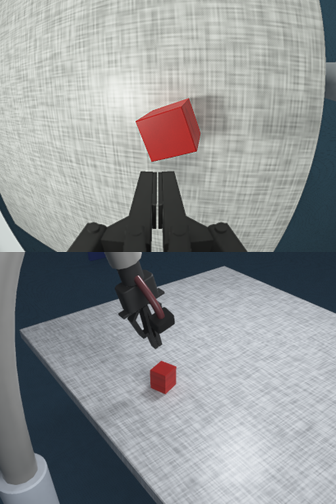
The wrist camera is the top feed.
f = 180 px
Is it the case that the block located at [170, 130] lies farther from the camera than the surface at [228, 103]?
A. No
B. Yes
A
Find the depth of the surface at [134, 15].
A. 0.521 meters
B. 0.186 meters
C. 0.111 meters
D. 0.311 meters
B
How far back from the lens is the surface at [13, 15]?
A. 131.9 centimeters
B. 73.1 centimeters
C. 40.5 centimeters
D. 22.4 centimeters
D
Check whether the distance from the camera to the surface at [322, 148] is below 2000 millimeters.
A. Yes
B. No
A
